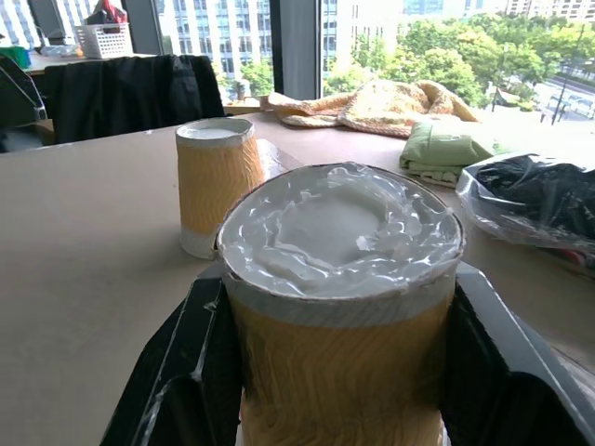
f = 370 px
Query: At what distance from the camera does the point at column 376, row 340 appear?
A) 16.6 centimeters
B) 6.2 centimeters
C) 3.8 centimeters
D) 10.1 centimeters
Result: B) 6.2 centimeters
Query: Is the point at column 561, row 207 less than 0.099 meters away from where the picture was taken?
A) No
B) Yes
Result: A) No
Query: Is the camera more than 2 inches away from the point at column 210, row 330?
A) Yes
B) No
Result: A) Yes
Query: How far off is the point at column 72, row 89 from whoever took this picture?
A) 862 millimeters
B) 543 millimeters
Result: A) 862 millimeters
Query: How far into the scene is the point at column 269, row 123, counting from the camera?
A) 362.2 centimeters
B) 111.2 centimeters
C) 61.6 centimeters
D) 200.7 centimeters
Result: C) 61.6 centimeters
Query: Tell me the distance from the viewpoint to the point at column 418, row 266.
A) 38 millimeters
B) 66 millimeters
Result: B) 66 millimeters
